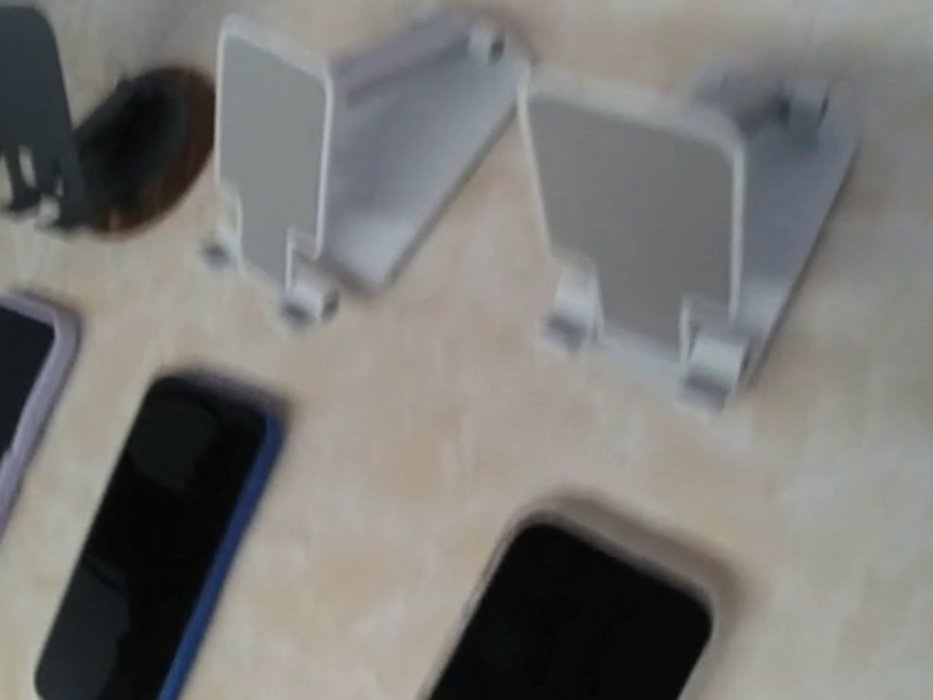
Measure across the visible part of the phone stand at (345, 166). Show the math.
True size ≈ 9.5 cm
Opposite edges: (217, 160), (470, 172)
Size in the image = √((470 - 217)² + (172 - 160)²) = 253 px
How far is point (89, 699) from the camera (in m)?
0.346
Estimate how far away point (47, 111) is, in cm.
37.6
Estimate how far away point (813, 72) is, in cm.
31.9
